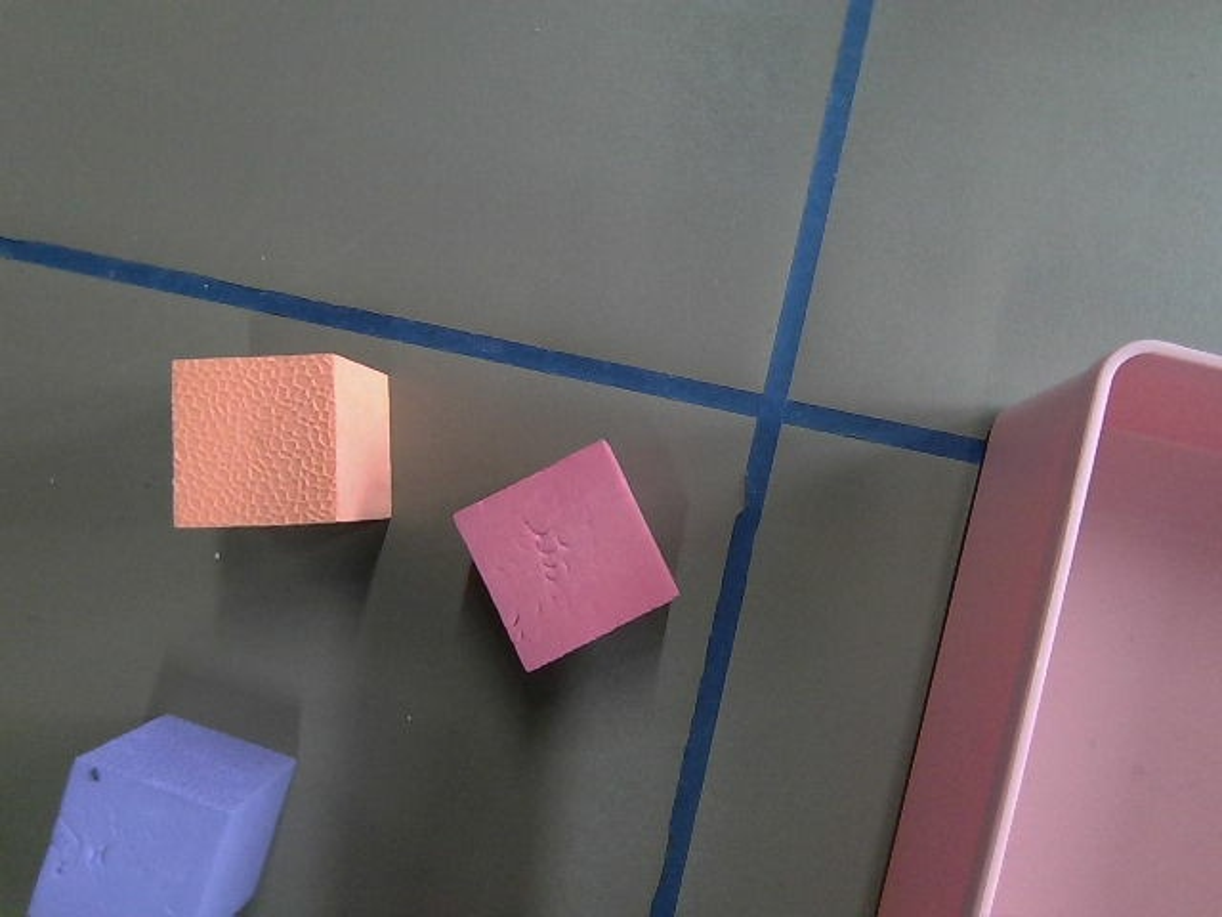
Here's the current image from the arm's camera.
What's the distance to the magenta cube located at <566, 579> from the camera position, in centimetres?
30.8cm
Does the magenta cube located at <566, 579> fit in 10cm of space side to side?
yes
